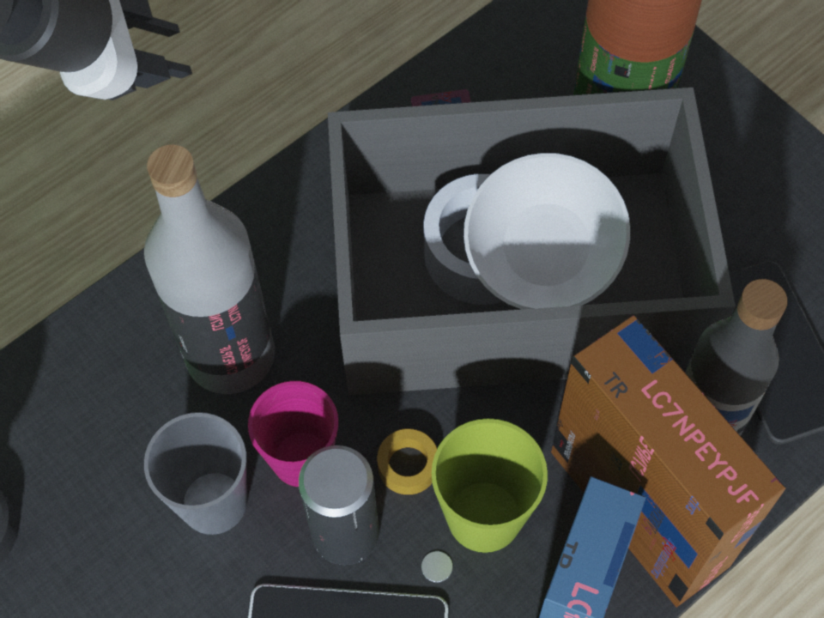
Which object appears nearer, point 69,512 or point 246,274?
point 246,274

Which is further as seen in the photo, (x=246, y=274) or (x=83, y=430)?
(x=83, y=430)

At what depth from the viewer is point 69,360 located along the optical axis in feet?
3.886

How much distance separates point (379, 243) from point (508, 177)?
0.143 meters

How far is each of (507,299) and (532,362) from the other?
0.060 m

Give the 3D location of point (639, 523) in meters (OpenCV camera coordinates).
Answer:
(0.170, 0.159, 1.047)

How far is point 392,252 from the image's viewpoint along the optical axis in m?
1.222

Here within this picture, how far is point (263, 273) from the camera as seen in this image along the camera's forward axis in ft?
3.995

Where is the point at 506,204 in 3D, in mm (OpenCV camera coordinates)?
(78, -86, 1158)

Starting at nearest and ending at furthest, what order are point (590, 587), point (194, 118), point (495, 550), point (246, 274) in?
1. point (590, 587)
2. point (246, 274)
3. point (495, 550)
4. point (194, 118)

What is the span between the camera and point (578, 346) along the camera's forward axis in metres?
1.112

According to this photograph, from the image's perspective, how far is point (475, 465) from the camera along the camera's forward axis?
3.613 ft

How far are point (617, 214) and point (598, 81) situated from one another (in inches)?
4.72

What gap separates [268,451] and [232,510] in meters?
0.064

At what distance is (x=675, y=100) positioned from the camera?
115.0 centimetres

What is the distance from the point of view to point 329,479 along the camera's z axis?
995mm

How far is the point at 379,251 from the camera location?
1.223 m
